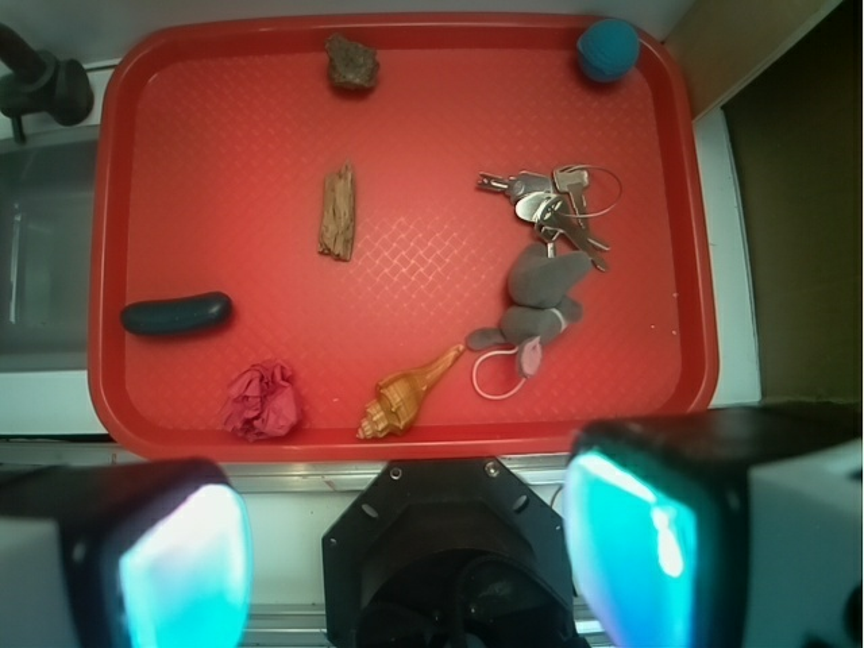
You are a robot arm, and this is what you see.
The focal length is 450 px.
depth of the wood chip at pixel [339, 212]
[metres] 0.289
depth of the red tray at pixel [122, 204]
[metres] 0.296
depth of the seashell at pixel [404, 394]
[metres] 0.272
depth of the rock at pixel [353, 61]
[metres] 0.296
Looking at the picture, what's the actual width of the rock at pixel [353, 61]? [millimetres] 33
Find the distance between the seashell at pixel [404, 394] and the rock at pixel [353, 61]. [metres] 0.227
